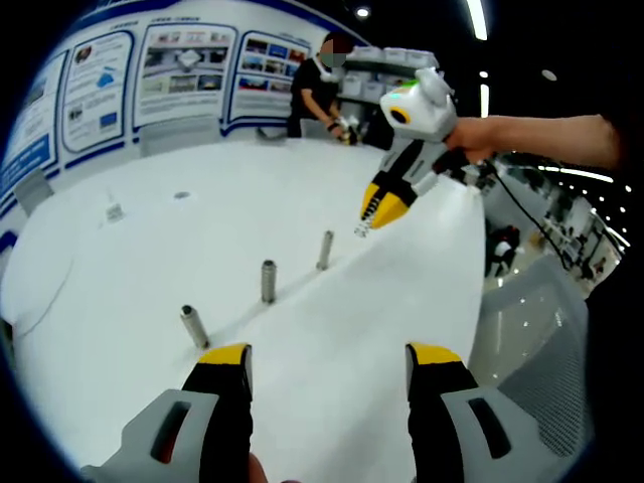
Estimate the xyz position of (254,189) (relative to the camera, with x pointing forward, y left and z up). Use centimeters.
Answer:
(47.3, 16.9, 13.4)

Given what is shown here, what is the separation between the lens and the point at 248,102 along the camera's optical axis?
179.5 cm

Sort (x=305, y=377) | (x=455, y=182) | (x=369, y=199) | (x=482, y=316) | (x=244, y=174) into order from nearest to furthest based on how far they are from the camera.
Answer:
(x=305, y=377) < (x=369, y=199) < (x=482, y=316) < (x=244, y=174) < (x=455, y=182)

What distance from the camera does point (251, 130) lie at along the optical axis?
204.9cm

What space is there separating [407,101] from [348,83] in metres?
2.782

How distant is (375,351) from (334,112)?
5.265 ft

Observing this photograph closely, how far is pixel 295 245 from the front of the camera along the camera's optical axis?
330mm

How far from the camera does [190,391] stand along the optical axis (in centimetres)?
5.5

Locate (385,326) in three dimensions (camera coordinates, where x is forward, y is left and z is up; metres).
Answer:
(0.233, -0.071, -0.094)

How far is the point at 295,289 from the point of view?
0.258m

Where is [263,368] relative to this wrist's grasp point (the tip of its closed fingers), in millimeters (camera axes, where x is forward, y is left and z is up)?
(52, 61, -54)

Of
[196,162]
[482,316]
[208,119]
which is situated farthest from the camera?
[208,119]

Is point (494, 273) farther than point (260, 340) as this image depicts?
Yes

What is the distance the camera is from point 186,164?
0.572m

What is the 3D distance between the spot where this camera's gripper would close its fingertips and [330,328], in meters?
0.109

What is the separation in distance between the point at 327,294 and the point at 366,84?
9.158 ft

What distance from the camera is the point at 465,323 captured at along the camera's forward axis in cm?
25.0

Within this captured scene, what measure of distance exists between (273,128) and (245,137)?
0.393 m

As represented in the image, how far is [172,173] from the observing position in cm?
49.6

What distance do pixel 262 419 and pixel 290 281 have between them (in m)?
0.170

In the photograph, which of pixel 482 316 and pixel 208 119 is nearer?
pixel 482 316

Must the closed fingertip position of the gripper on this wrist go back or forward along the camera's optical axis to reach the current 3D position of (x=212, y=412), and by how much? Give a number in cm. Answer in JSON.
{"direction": "back", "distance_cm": 6.8}

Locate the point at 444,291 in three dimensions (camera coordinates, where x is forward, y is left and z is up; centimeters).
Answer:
(30.3, -19.2, -7.2)

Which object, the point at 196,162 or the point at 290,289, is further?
the point at 196,162

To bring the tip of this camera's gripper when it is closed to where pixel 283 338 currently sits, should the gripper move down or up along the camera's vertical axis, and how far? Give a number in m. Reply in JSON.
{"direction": "down", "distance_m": 0.034}

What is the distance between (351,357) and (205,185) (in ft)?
1.598

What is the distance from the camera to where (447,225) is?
0.535 metres
